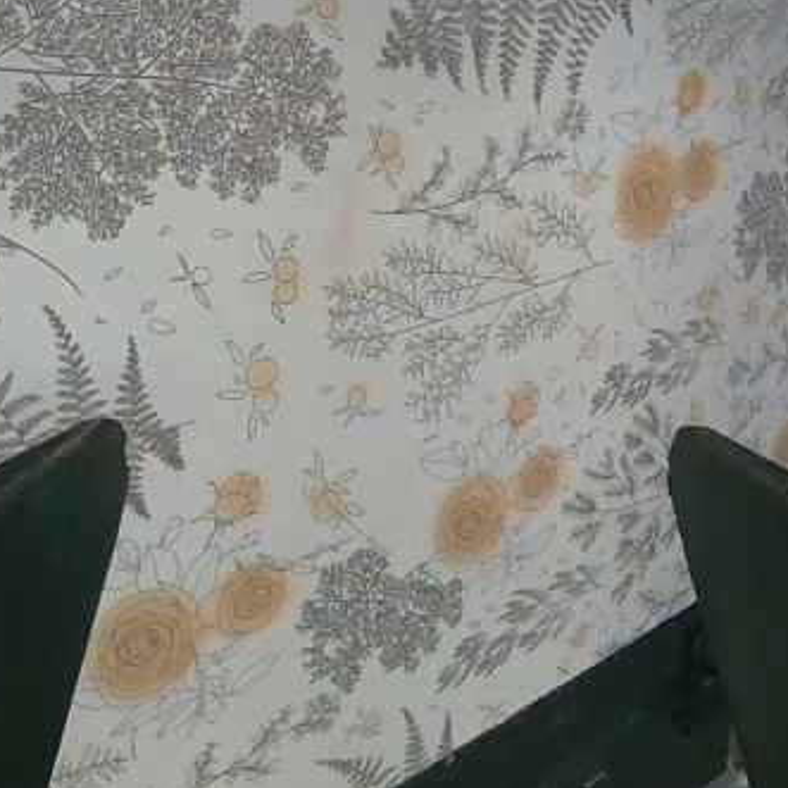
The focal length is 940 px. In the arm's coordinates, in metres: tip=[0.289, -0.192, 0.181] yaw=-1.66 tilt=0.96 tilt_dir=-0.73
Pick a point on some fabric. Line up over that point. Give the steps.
Fabric: pixel (420, 132)
Going straight down, the gripper lands at: (40, 323)
Gap right in the image ≈ 0.140 m
Gap up in the image ≈ 0.059 m
Image right, in the arm's axes = (cos(yaw), sin(yaw)) = (cos(-1.66), sin(-1.66)) = (-0.089, -0.996)
Image up, in the arm's axes = (-sin(yaw), cos(yaw)) = (0.996, -0.089)
Move = gap right · image right + gap up · image up = 0.140 · (-0.089, -0.996) + 0.059 · (0.996, -0.089) = (0.046, -0.145) m
New position = tip + move = (0.289, -0.192) + (0.046, -0.145) = (0.335, -0.337) m
Distance to move = √(0.046² + (-0.145)²) = 0.152 m
Lined up to begin with (within 0.02 m)? 0.152 ≥ 0.02, so no
